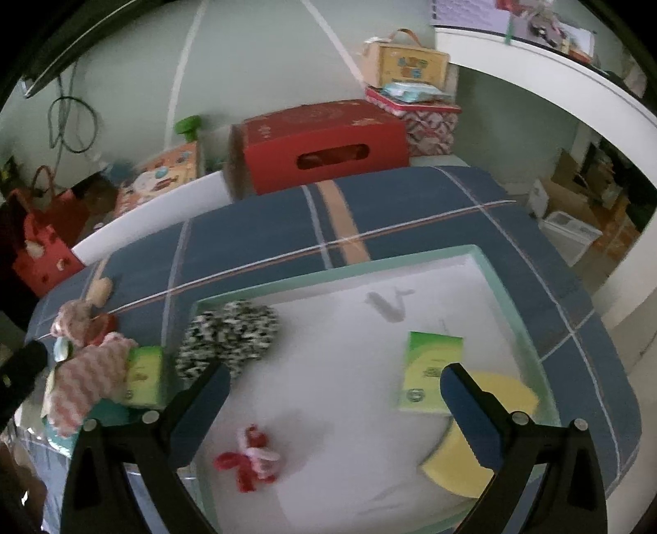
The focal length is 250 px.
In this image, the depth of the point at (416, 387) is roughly 0.160 metres.
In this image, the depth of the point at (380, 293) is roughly 0.240 metres.
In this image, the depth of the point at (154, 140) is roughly 0.520 metres.
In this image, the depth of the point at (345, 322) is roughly 0.225 metres.
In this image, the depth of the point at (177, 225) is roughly 0.363 metres.
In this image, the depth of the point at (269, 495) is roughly 0.133 metres.
